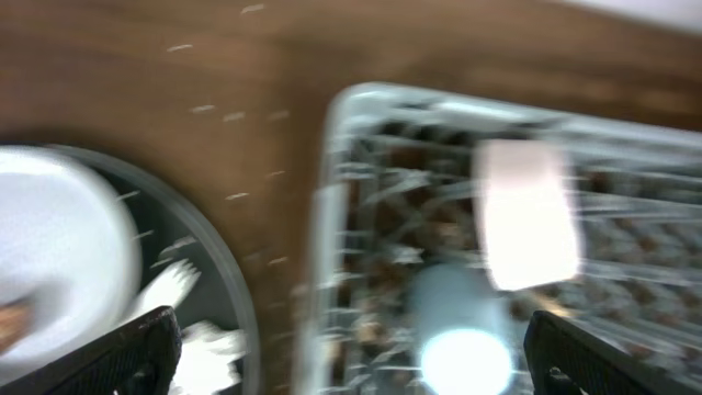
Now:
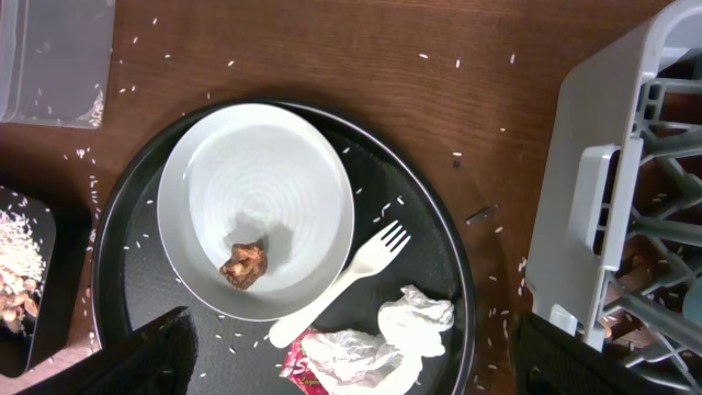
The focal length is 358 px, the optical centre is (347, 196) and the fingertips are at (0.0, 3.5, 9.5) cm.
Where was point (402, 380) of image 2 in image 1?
out of view
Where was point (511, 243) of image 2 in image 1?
[288, 271]
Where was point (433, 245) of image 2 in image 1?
[221, 280]
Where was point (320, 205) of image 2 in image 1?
[93, 258]
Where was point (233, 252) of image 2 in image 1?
out of view
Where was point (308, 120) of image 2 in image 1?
[86, 166]
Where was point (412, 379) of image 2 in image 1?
out of view
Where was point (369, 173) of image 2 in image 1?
[156, 215]
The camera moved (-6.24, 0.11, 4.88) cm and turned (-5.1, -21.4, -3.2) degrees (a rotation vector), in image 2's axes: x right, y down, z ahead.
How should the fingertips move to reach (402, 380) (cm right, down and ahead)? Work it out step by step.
Match in image 1: out of view, so can't triangulate
Depth by eye ≈ 27.5 cm
Right of the camera = (x - centre x) · depth / focal length = (402 - 347) · 27.5 / 358 = 4.2 cm
Down from the camera = (y - centre y) · depth / focal length = (380 - 196) · 27.5 / 358 = 14.1 cm
Offset = (right, down, depth) - fingertips = (4.2, 14.1, 27.5) - (0.0, 3.5, 9.5) = (4.2, 10.6, 18.0) cm
Is that point where the fingertips would close? no
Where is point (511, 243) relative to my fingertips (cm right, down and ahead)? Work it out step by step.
Match in image 1: (288, 271)
Lens distortion: small
Corrected for the turn = (288, 271) rotated by (5.1, 21.4, 3.2) degrees = (420, 239)
Parallax in x = 420 - 511 = -91 px
Pixels from centre = 420 - 347 = 73 px
Depth = (focal length · move right - pixels from centre · move ahead) / parallax = (358 · (-6.24) - 73 · 4.88) / (-91) = (-2233.92 - 356.24) / (-91) = -2590.16 / (-91) = 28.5 cm
Right of the camera ≈ 13.2 cm
Down from the camera ≈ 3.7 cm
Offset = (right, down, depth) - fingertips = (13.2, 3.7, 28.5) - (0.0, 3.5, 9.5) = (13.2, 0.2, 19.0) cm
Is that point where the fingertips would close? no
